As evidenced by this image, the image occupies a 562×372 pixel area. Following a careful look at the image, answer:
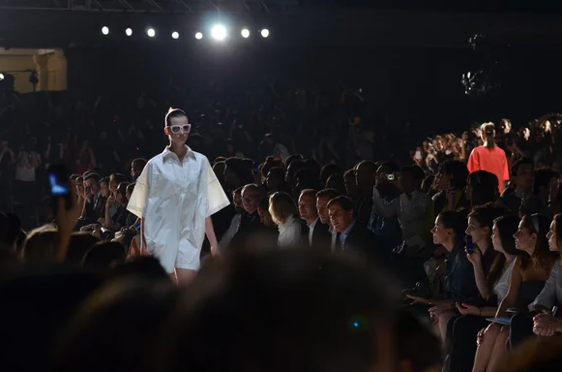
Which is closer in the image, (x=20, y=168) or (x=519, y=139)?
(x=519, y=139)

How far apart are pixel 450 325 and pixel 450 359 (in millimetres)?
224

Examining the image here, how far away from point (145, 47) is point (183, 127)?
18721mm

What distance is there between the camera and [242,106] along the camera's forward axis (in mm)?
22573

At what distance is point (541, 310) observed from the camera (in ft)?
17.7

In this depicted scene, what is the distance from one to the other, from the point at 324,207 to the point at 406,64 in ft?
58.1

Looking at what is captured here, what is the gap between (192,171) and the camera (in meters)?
7.17

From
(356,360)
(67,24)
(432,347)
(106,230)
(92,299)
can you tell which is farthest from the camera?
(67,24)

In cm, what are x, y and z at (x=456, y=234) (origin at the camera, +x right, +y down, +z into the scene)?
(112, 31, 660)

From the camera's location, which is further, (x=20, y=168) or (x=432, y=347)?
(x=20, y=168)

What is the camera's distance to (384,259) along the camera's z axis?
667 centimetres

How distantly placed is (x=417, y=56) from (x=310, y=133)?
197 inches

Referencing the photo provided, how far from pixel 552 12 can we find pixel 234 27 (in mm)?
7026

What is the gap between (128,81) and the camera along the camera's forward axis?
25130 mm

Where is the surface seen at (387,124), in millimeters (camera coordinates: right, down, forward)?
(2167, -1251, 21031)

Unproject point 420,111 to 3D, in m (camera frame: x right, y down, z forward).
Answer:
(3.31, -1.76, 24.58)

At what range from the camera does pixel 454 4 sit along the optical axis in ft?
74.0

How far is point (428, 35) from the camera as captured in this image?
72.9 feet

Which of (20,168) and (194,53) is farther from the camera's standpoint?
(194,53)

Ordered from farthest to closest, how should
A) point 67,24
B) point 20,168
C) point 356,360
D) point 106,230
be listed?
point 67,24 → point 20,168 → point 106,230 → point 356,360

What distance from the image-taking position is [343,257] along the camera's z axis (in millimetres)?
1266

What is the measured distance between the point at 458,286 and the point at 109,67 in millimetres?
19512

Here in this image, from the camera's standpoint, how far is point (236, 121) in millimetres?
20652
